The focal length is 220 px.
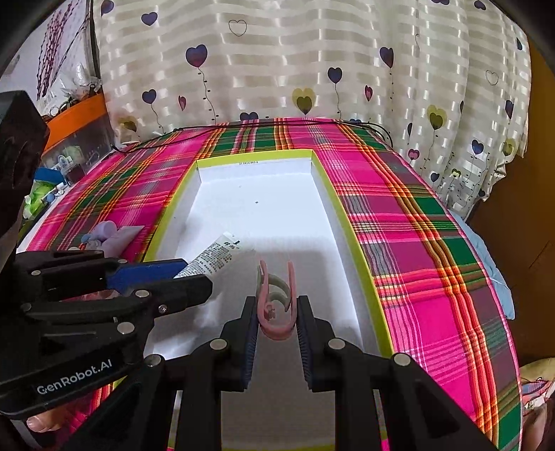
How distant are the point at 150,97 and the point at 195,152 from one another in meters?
0.338

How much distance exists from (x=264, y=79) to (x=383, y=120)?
35.5 centimetres

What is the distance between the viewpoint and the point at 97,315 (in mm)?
58

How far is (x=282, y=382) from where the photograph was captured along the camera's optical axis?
10.4 centimetres

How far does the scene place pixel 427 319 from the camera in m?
0.123

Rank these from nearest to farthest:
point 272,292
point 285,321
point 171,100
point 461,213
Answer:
point 285,321
point 272,292
point 171,100
point 461,213

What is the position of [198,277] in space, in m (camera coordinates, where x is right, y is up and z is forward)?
(-0.046, -0.029, 0.119)

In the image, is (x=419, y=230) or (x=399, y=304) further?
(x=419, y=230)

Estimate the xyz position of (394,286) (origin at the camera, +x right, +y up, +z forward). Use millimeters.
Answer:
(92, -46, 149)

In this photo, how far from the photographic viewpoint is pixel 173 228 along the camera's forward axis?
0.615 feet

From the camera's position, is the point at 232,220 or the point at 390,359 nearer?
the point at 390,359

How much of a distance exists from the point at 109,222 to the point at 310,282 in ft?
0.762

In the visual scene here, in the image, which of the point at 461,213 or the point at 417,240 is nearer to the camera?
the point at 417,240

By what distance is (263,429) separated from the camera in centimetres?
8.1

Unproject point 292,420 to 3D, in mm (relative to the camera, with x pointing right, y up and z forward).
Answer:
(9, -108, 85)

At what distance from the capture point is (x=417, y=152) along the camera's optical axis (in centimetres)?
56.3

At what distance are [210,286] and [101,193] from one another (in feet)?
1.183

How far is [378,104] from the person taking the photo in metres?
0.512

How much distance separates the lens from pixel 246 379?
2.59 inches

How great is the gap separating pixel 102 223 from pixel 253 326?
0.743ft

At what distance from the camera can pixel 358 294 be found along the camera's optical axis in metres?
0.136

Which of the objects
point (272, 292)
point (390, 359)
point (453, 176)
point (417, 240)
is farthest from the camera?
point (453, 176)

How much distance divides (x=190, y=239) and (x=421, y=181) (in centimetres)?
31.7
